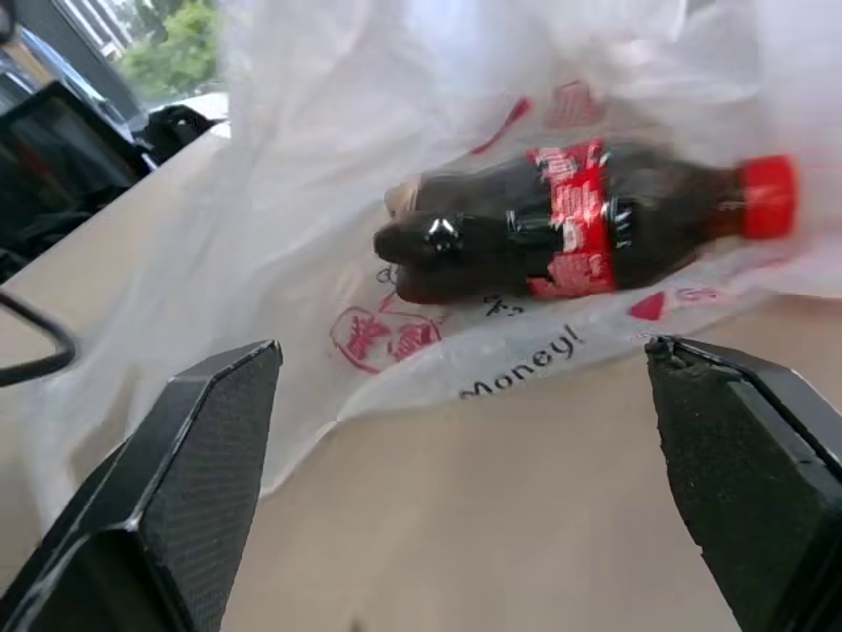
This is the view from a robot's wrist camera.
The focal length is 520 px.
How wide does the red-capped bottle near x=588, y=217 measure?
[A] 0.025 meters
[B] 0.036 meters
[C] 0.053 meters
C
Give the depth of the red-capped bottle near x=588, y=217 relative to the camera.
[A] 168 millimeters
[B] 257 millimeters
A
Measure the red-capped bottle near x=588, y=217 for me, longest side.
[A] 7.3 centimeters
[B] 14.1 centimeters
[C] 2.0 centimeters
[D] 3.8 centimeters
B
